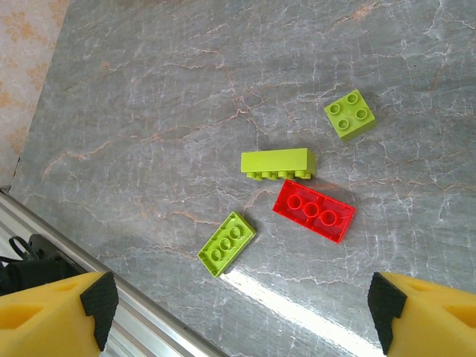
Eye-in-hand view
Compared with the fingertips, the red brick near (312, 210) sits off to the side by 6.2 centimeters right.
